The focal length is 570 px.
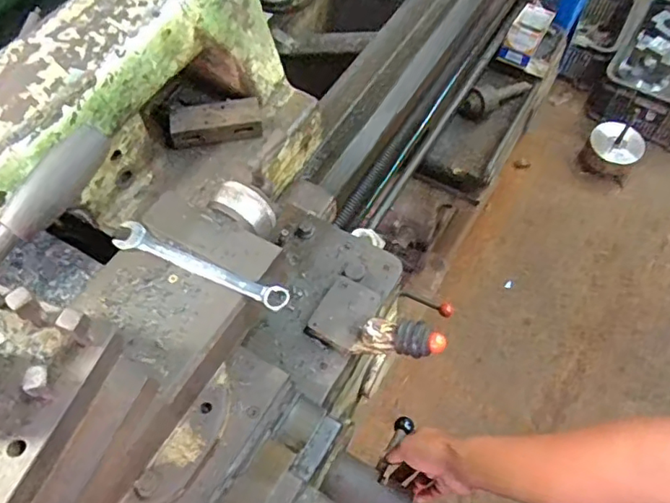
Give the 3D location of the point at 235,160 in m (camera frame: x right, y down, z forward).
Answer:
(-0.125, -0.114, 0.723)

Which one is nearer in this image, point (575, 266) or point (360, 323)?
point (360, 323)

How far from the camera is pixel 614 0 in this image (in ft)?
6.710

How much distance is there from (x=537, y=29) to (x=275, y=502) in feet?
4.258

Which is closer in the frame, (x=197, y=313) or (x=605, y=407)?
(x=197, y=313)

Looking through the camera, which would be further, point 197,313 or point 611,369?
point 611,369

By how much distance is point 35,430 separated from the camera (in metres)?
0.348

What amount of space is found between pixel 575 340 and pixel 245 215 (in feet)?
4.142

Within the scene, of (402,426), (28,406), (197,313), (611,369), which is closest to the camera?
(28,406)

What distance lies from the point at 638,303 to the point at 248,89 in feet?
4.402

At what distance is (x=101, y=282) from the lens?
53.2 centimetres

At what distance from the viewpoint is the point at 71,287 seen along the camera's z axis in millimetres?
606

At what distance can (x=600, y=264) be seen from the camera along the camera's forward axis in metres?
1.661

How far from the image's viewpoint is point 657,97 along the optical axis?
181.2 centimetres

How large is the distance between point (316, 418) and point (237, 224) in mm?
211

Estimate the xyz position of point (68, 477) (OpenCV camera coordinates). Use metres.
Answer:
(-0.189, 0.160, 0.407)

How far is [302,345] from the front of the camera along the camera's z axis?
627 millimetres

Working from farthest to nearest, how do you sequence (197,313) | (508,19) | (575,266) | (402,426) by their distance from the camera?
(575,266) → (508,19) → (402,426) → (197,313)

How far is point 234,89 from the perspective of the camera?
0.737m

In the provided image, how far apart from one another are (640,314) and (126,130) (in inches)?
57.71

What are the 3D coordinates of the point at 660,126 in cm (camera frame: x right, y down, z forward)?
(101.8, -39.1, 179.0)

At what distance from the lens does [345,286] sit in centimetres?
65.2

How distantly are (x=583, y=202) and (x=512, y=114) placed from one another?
1.697 feet
